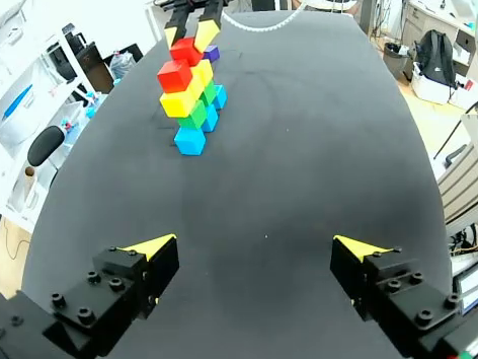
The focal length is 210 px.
Length of the straight line joining the blue cube at (188,140) and the red cube at (175,75)? Use a full sentence.
The estimated distance from the red cube at (175,75) to the blue cube at (188,140) is 8.8 cm.
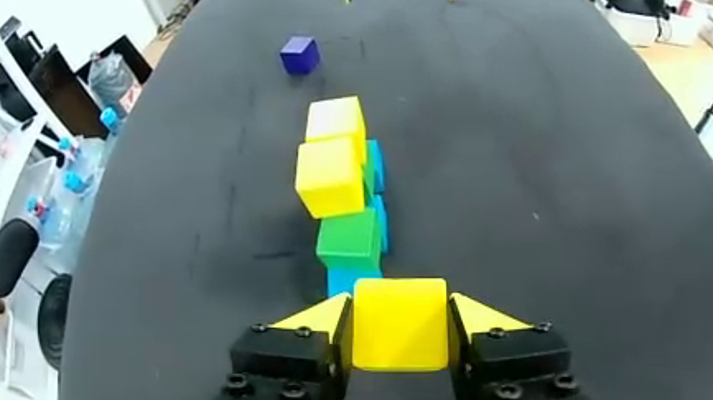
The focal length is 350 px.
Length of the straight line joining the blue cube at (341,279) and the purple cube at (302,56)? Use a full sentence.
The estimated distance from the purple cube at (302,56) to the blue cube at (341,279) is 25.0 cm.
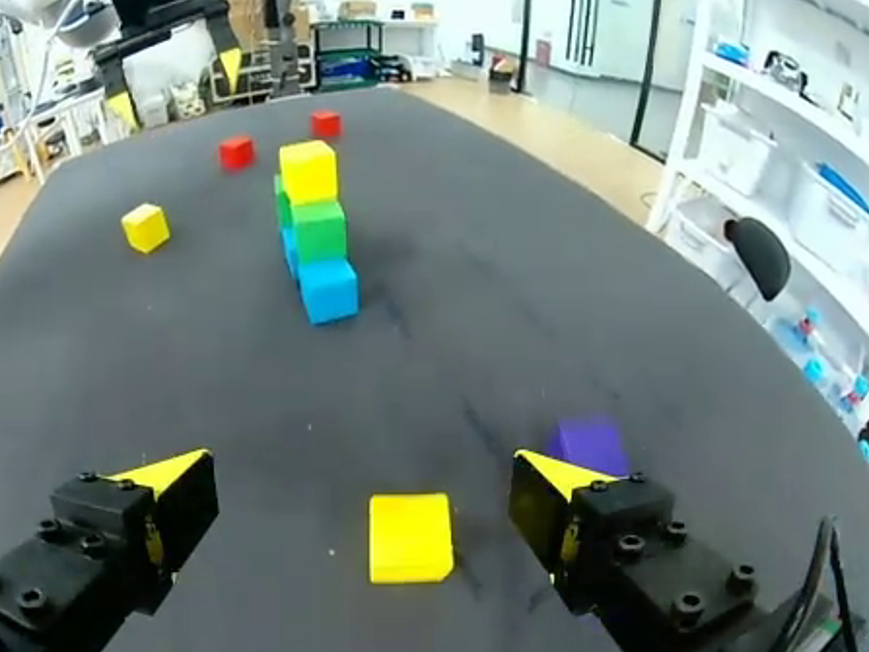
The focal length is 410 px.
Length of the straight line joining the blue cube at (329,283) and the red cube at (238,150)? Use a full sentence.
The estimated distance from the red cube at (238,150) to the blue cube at (329,283) is 28.7 cm.
